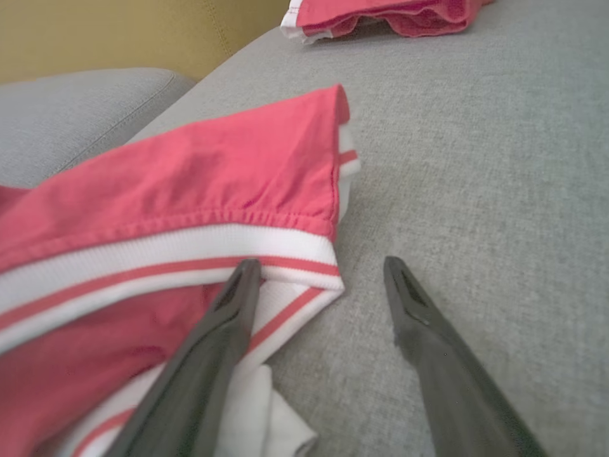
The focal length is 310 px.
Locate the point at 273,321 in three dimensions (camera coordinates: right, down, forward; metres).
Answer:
(-0.010, 0.029, 0.096)

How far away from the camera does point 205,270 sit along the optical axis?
0.098 meters

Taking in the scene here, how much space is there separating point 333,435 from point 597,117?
0.603 feet

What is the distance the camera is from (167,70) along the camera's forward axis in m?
0.542

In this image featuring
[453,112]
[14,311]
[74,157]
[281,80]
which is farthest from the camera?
[74,157]

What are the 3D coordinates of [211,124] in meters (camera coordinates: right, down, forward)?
(-0.033, -0.036, 0.112)

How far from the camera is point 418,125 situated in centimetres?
17.0

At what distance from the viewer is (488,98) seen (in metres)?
0.171

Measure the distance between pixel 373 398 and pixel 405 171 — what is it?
10.3 centimetres

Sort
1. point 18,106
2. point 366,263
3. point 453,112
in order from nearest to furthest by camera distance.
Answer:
1. point 366,263
2. point 453,112
3. point 18,106

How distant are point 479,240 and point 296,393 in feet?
0.282

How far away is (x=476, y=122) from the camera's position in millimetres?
160

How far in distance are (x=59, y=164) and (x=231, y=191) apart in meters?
0.384

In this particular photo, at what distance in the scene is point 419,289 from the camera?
0.084m

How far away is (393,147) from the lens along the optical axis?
0.531ft

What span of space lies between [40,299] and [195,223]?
43 millimetres

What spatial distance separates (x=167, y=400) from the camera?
0.062 m

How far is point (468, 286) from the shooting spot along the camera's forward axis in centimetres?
10.3

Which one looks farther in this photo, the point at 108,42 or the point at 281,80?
the point at 108,42

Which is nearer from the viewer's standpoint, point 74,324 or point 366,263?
point 74,324

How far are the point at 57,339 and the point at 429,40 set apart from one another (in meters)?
0.286

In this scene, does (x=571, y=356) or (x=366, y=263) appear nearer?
(x=571, y=356)

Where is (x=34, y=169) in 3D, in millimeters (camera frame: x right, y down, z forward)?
(-314, -68, 367)
